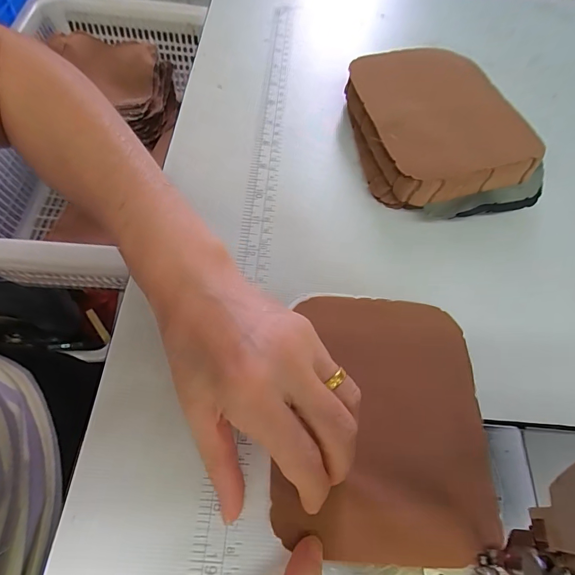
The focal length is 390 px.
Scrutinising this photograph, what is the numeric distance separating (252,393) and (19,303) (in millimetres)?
820

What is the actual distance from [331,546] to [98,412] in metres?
0.142

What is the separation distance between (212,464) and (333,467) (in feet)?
0.184

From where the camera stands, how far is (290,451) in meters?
0.161

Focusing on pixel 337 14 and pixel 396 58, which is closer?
pixel 396 58

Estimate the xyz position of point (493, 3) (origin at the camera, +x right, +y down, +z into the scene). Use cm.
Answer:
(25.8, -35.5, 49.1)

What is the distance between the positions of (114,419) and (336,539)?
0.132m

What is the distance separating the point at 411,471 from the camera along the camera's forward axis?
21.1cm

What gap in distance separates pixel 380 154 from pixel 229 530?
0.258 meters

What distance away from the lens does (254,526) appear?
0.194 metres

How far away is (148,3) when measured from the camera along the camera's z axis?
0.582 meters

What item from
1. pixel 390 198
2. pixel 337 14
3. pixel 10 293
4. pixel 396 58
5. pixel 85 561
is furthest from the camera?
pixel 10 293

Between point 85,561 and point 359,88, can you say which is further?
point 359,88

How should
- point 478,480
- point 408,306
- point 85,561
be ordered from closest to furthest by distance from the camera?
point 85,561, point 478,480, point 408,306

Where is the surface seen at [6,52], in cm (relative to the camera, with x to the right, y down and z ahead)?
(-16.6, -13.9, 23.2)

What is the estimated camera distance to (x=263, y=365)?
0.531ft

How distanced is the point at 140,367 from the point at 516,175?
11.63 inches

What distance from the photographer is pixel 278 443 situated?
0.160m

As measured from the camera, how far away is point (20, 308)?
30.95 inches

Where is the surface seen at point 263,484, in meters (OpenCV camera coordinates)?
(-0.013, 0.101, 0.203)

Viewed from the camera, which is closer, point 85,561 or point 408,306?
point 85,561

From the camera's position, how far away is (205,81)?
347 millimetres

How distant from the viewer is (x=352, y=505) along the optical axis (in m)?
0.198
